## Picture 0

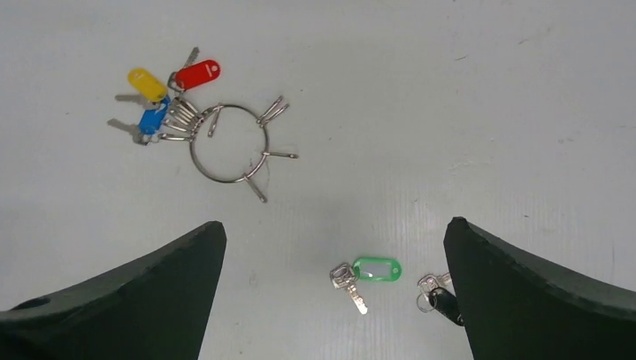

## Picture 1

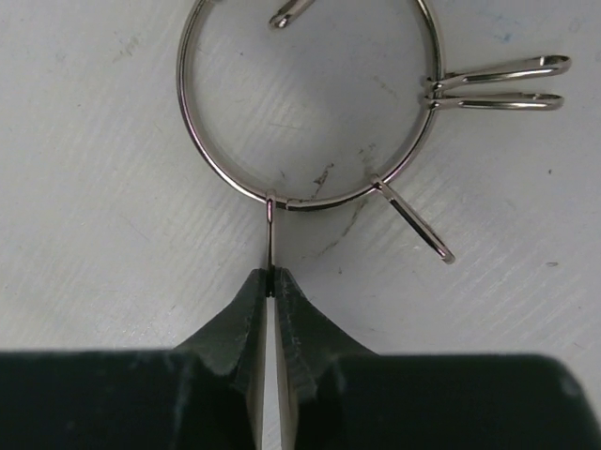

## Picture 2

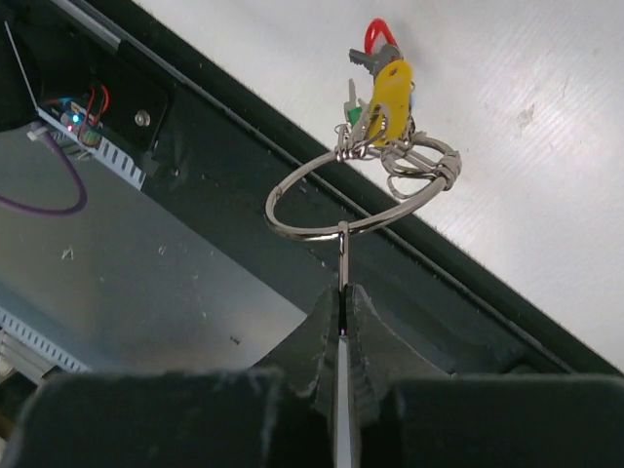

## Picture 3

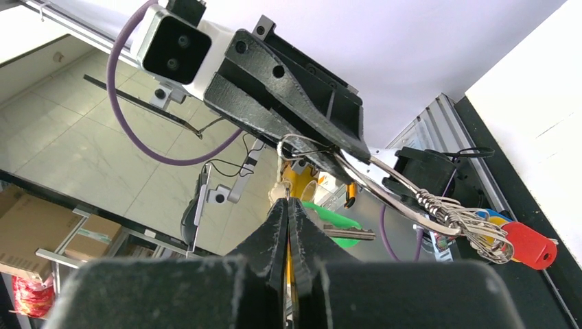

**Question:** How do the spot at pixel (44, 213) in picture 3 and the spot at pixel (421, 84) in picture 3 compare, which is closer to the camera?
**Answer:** The spot at pixel (421, 84) in picture 3 is in front.

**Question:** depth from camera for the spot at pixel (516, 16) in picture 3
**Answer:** Close to 53.4 cm.

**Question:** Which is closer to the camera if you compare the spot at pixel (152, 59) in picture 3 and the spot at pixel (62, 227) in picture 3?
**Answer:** The spot at pixel (152, 59) in picture 3 is closer.

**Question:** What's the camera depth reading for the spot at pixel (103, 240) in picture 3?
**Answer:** Approximately 223.0 cm.

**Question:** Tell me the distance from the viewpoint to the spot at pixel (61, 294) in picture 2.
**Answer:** Looks like 58.1 cm.

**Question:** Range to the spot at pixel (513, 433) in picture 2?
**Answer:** 2.8 cm or so.

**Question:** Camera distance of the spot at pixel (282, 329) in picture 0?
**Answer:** Approximately 38.8 cm.

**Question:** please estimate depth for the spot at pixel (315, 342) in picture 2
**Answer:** Maybe 8.8 cm.

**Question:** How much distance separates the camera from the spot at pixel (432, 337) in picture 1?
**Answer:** The depth is 15.8 cm.

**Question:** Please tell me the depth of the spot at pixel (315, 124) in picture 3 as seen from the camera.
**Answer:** That's 16.3 cm.

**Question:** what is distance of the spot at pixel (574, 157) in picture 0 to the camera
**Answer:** It's about 37.2 cm away.

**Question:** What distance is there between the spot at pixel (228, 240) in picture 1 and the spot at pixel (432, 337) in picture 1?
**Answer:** Around 8.6 cm.

